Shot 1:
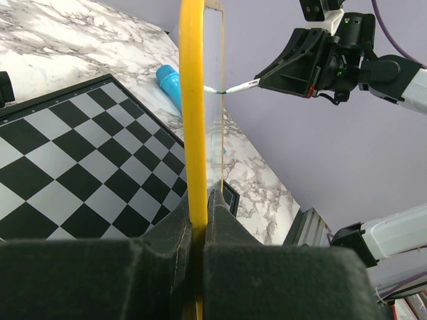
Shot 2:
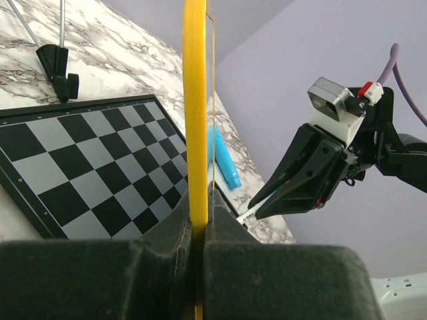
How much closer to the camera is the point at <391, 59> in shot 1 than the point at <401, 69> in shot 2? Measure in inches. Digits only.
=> 11.1
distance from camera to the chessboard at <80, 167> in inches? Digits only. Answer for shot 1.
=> 11.2
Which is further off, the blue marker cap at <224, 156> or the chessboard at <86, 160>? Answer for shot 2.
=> blue marker cap
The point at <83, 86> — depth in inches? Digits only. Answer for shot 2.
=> 15.0
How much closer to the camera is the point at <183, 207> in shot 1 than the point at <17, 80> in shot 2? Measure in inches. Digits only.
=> 7.4
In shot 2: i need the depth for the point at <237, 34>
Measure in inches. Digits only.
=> 34.4
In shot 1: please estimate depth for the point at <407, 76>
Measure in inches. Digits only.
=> 15.6
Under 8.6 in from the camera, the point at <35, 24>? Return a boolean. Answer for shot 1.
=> False
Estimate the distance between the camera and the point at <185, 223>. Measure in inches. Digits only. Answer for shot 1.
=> 3.6
